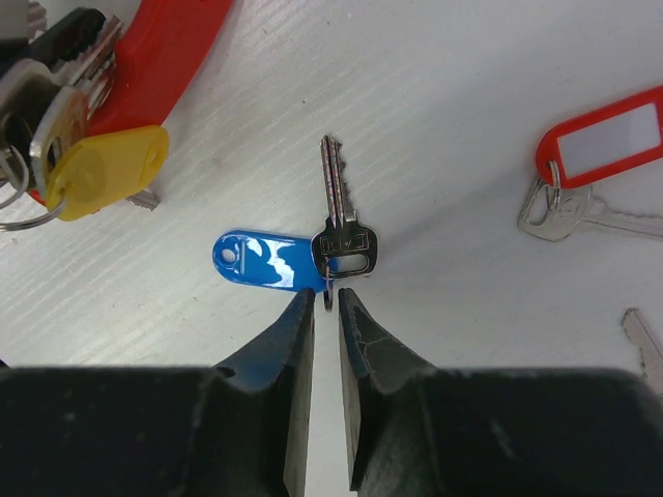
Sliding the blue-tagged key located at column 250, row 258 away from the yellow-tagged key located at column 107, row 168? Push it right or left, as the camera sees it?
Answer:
Right
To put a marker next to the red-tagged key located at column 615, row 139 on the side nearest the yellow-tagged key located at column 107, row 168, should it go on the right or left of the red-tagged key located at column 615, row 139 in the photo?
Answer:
Left
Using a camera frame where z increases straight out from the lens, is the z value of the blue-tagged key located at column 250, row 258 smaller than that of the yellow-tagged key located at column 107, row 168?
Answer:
No
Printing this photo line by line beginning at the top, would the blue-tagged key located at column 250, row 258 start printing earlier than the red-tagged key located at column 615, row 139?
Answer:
No
